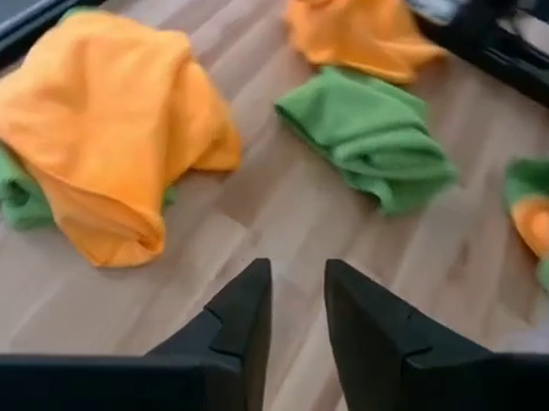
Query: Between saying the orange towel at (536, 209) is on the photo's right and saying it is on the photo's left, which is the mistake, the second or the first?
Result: the second
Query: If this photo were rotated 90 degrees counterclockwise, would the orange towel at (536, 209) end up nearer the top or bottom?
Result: top
